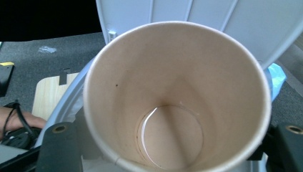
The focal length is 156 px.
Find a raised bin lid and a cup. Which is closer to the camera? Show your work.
Raised bin lid: pixel (214, 21), depth: about 13.1 cm
Cup: pixel (174, 97), depth: about 16.1 cm
Compare the depths: 13.1 < 16.1
Closer to the camera: raised bin lid
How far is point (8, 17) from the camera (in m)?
1.079
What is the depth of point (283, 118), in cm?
111.0
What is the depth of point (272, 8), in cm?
11.3
